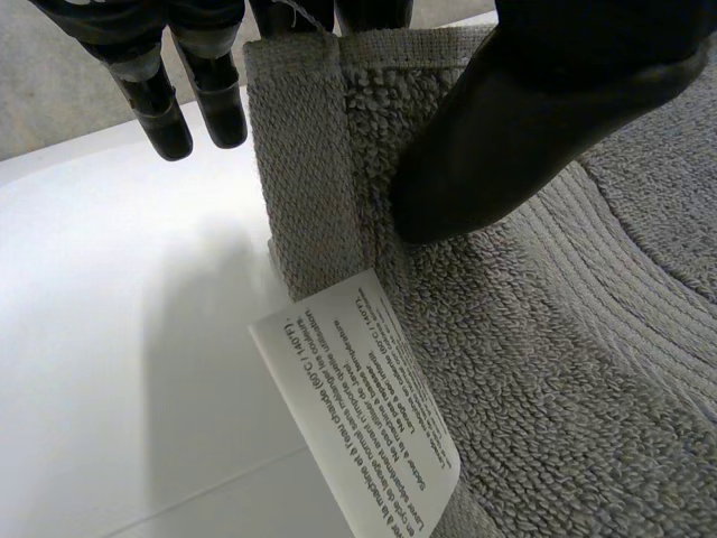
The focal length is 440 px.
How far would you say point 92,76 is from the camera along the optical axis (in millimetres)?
503

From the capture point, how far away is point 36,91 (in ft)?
1.61

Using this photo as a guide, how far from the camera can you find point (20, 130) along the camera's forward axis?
503mm

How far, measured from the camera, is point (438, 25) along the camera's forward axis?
62.9cm

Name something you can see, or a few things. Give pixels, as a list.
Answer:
- care label (359, 416)

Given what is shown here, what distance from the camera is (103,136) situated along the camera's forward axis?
50.7 centimetres

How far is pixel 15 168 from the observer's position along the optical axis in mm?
475

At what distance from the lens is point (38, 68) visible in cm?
48.2

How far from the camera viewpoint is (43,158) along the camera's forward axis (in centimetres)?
48.6
